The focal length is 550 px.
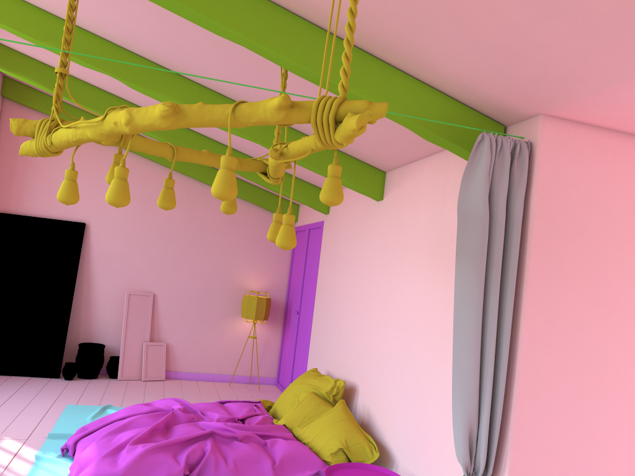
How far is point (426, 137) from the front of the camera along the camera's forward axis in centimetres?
351

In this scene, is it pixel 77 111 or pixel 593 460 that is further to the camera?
pixel 77 111

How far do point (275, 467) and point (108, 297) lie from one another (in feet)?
16.0

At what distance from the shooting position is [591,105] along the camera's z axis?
3.01 metres

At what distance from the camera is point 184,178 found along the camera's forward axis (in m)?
8.55

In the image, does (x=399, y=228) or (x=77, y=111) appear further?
(x=77, y=111)

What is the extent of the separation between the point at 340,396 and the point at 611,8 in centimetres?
419

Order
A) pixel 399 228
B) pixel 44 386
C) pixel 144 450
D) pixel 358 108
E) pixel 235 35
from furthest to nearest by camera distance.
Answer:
pixel 44 386, pixel 399 228, pixel 144 450, pixel 235 35, pixel 358 108

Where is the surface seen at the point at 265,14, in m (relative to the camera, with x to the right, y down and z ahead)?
(-0.30, -1.31, 3.14)

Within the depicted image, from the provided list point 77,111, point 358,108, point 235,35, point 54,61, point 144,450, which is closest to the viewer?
point 358,108

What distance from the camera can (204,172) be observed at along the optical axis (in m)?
8.50

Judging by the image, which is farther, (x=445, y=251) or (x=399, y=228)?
(x=399, y=228)

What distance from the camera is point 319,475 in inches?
173

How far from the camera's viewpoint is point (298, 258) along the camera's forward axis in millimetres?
8586

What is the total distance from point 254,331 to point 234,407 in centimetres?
289

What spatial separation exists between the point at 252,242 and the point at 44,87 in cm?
370

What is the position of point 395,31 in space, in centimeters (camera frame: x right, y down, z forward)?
(42, -115, 298)

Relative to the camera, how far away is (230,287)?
8.71 m

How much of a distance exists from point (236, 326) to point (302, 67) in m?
6.11

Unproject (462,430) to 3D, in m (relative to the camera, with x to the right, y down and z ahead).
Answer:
(0.84, 1.08, 3.20)

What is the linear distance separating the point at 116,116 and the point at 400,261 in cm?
311

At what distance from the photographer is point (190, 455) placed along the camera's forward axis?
163 inches

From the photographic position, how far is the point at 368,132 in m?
4.60
